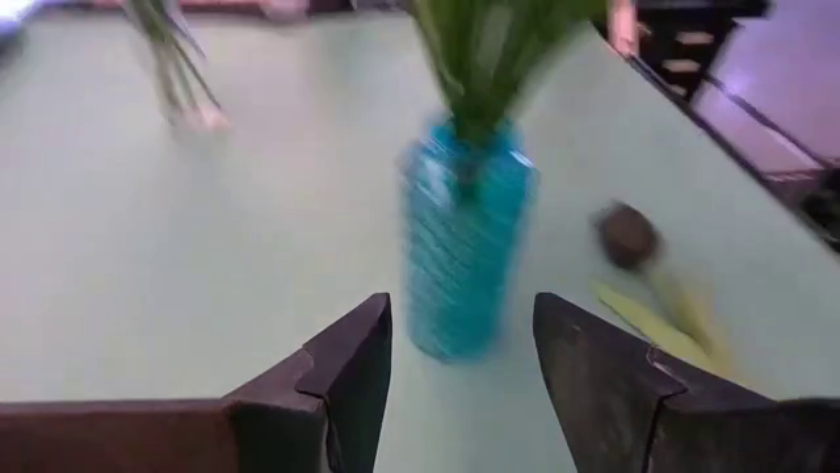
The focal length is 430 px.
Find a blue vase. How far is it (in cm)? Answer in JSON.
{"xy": [462, 229], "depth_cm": 17.0}
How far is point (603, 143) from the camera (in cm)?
38.9
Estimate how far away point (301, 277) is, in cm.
27.7
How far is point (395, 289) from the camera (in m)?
0.273
